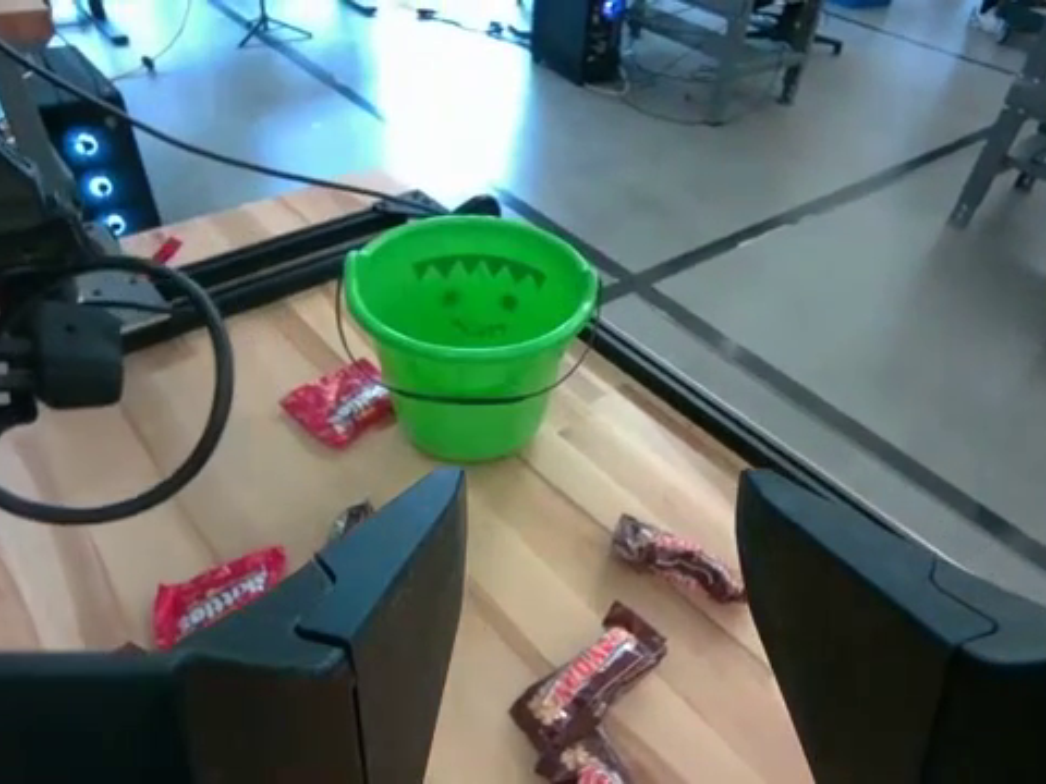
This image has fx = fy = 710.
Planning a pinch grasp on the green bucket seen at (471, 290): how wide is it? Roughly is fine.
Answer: About 16 cm.
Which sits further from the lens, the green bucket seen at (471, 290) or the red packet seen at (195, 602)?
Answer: The green bucket is the more distant one.
